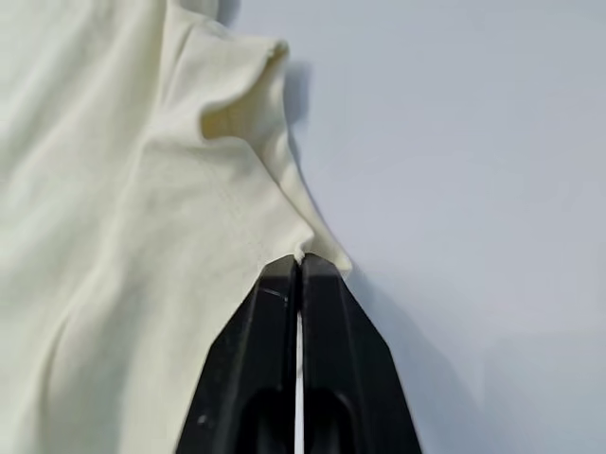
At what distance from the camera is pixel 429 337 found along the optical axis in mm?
101

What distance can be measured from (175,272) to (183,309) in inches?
0.58

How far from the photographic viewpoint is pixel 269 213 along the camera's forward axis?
0.365 feet

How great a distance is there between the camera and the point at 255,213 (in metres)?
0.11

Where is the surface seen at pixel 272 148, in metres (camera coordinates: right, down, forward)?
(-0.012, -0.039, 0.116)

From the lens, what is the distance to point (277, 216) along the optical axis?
0.362ft

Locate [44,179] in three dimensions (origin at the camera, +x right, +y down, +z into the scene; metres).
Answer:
(-0.131, -0.033, 0.145)

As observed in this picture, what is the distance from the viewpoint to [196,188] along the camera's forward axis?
117 millimetres

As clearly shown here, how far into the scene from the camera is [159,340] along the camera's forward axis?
110mm

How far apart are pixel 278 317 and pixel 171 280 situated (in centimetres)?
6.6

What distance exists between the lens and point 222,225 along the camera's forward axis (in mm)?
113

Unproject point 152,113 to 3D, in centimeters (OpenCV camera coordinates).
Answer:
(-6.9, -6.0, 13.4)

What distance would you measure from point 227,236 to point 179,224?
2.2 centimetres

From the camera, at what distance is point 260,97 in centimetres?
11.5

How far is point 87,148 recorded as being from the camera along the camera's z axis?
14.1cm

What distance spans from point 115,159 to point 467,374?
0.558ft

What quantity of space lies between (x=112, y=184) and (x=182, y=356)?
8.5cm

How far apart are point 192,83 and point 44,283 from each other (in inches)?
4.39
